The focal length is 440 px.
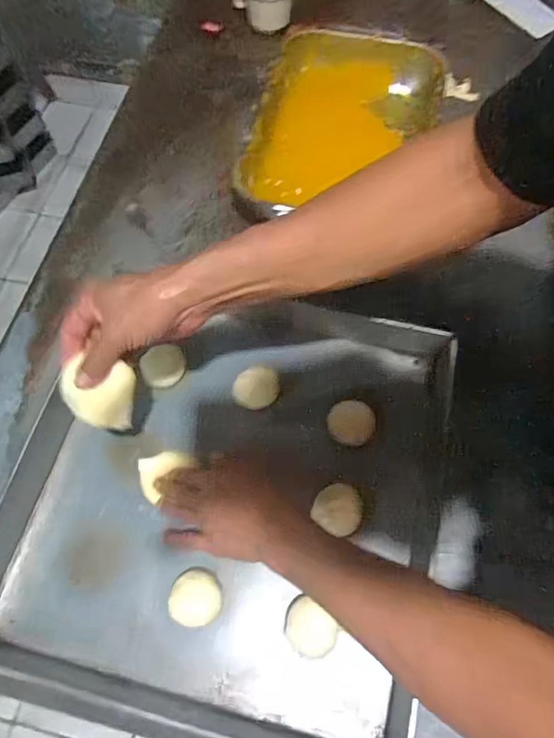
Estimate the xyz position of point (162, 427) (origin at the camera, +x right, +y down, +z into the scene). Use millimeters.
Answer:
(-147, 77, 552)

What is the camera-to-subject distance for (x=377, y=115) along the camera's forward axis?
2.641 feet

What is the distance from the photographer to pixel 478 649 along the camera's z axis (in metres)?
0.277

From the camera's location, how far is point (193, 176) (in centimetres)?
73.3

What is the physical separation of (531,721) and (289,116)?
855 millimetres

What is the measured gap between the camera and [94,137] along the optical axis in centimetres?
186.4

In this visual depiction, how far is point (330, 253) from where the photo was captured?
35.3cm

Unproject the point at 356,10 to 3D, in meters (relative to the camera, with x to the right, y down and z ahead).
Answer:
(0.169, -0.757, 0.983)

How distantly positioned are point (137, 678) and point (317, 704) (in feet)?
0.616

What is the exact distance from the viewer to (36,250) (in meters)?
1.654

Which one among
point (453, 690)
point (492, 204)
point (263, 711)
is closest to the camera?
point (453, 690)

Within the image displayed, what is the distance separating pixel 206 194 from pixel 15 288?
117.0cm

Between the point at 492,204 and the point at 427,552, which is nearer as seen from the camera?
the point at 492,204

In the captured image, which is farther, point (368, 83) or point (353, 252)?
point (368, 83)

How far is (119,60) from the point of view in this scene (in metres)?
1.898

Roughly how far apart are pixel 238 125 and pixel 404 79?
293 mm

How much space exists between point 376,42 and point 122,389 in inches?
29.12

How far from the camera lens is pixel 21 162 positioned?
5.548ft

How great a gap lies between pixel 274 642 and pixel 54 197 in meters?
1.808

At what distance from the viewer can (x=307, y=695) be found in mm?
433

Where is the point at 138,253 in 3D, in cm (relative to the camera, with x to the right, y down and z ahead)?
(-20.6, -17.0, 66.2)

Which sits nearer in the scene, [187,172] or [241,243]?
[241,243]

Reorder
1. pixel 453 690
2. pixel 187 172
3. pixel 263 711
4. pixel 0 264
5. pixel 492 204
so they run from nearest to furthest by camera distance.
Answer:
1. pixel 453 690
2. pixel 492 204
3. pixel 263 711
4. pixel 187 172
5. pixel 0 264
